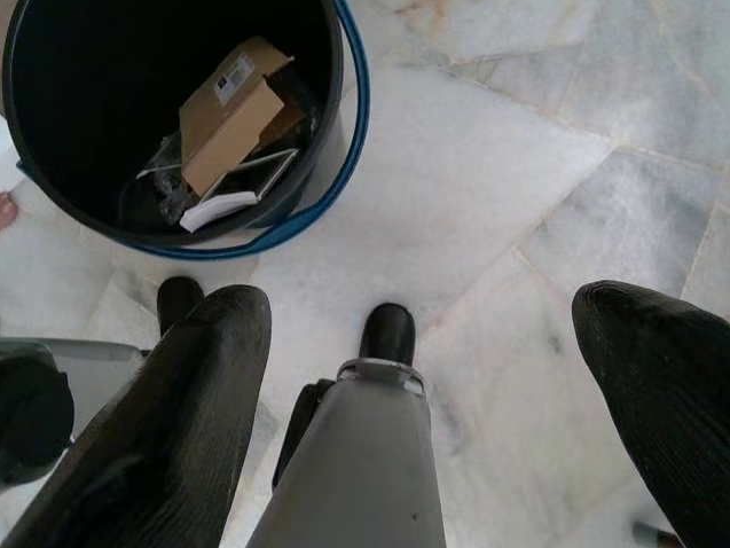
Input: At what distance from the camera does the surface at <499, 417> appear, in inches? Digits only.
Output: 25.5
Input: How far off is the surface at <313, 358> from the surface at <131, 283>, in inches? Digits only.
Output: 11.3
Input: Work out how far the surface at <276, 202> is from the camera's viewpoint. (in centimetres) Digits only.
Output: 38.6
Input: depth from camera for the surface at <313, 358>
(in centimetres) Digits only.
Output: 66.1
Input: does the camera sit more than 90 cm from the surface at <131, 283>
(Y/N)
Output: N.
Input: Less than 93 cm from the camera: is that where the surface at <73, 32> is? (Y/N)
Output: Y.
